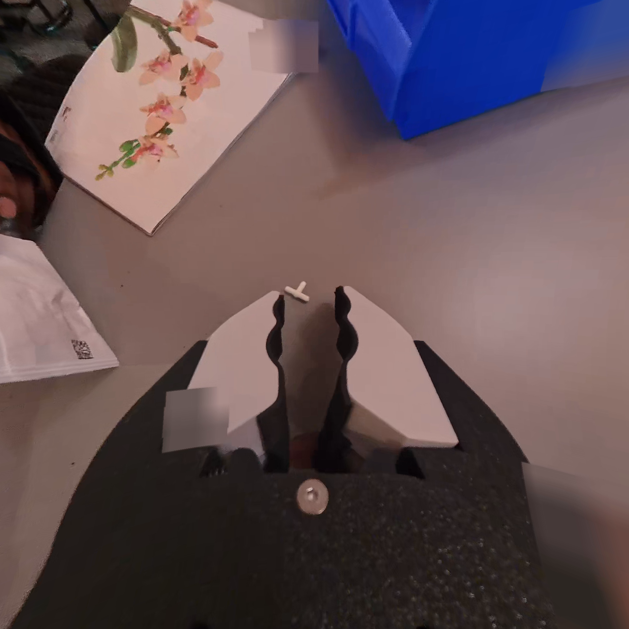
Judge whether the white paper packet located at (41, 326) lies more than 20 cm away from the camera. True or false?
false

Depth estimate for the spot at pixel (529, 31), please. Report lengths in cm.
12.7 cm

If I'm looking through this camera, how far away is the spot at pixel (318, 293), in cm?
15.8 cm

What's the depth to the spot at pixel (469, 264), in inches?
6.0 in

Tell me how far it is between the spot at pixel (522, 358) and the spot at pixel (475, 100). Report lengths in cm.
15.5 cm

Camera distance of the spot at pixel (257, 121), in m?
0.195 m

